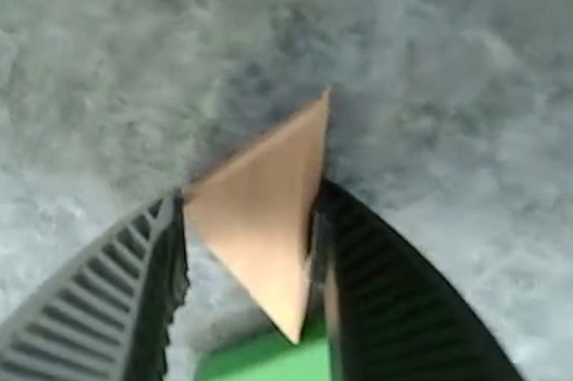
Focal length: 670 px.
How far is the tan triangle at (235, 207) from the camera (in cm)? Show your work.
True size ~ 2.2 cm
Opposite edges: (185, 201), (309, 216)
Apparent size = sqrt((309 - 185)**2 + (216 - 201)**2) = 125 px
Distance = focal length * true size / apparent size = 670 * 2.2 / 125 = 11.8 cm
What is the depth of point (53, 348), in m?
0.09
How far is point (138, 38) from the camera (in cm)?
11.4
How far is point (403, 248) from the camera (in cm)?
10.5
